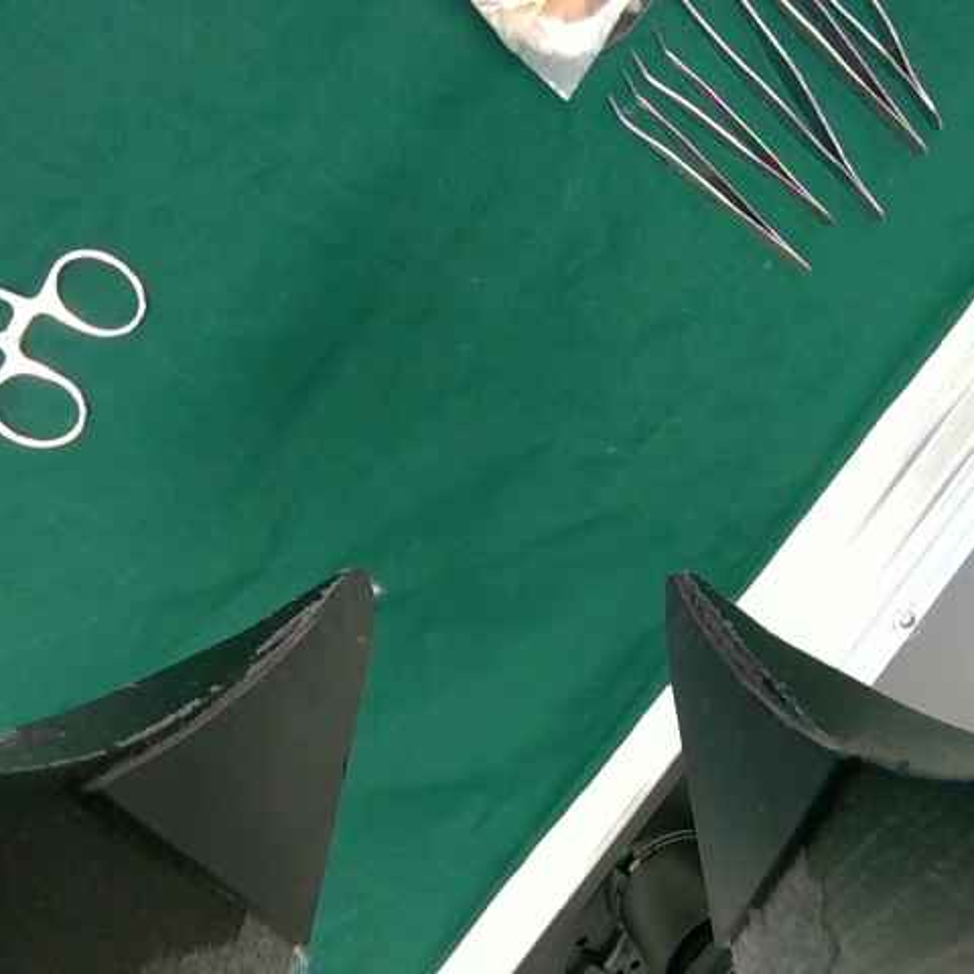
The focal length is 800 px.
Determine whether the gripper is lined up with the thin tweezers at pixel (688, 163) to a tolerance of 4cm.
No.
